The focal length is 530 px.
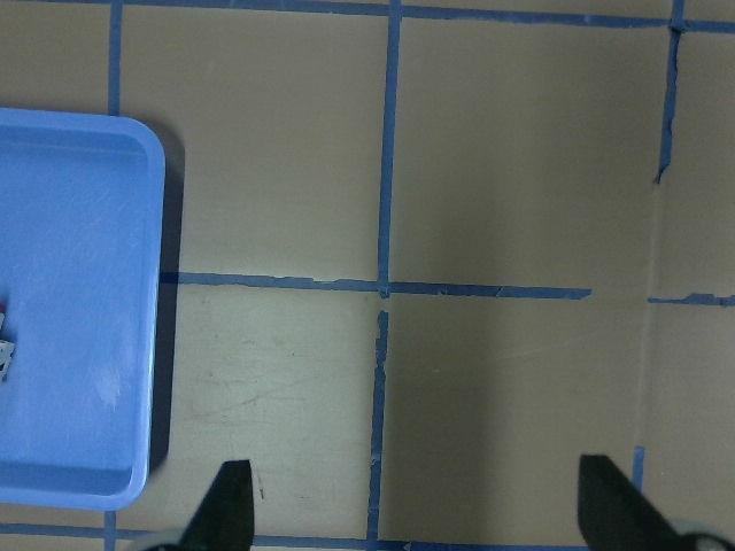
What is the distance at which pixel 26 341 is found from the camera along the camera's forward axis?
471 mm

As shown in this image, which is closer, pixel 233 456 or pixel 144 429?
pixel 144 429

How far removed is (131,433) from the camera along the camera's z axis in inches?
18.77

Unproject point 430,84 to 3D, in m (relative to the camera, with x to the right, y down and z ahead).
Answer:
(0.051, -0.167, 0.461)

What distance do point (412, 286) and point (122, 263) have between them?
0.840ft

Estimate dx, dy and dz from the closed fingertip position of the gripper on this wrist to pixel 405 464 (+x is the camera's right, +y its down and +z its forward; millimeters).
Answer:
(20, 112, 324)

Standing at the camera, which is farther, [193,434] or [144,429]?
[193,434]

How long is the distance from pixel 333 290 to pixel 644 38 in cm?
34.8

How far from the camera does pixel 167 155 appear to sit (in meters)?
0.463

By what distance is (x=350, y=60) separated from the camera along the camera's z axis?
0.459m

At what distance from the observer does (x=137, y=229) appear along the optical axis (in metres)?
0.465

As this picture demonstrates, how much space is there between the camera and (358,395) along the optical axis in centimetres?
48.0

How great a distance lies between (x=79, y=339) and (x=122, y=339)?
1.48 inches

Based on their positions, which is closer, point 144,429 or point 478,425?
point 144,429

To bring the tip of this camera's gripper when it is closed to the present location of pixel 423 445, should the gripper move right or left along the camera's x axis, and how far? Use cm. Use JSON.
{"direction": "right", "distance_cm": 3.5}

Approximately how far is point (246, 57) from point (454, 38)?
17.9 centimetres

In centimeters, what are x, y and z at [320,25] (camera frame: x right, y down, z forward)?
(-4.3, -21.6, 45.6)

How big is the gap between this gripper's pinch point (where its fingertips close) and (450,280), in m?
0.323

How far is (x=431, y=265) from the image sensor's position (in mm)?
472

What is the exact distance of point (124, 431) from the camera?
1.565 ft

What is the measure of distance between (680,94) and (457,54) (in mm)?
198

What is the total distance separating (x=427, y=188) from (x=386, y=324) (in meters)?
0.125

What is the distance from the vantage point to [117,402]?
47.5 centimetres

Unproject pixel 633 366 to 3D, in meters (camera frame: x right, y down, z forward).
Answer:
(0.237, 0.080, 0.480)

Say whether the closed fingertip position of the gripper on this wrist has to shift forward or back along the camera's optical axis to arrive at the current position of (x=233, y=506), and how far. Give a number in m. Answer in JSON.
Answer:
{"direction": "back", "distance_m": 0.033}
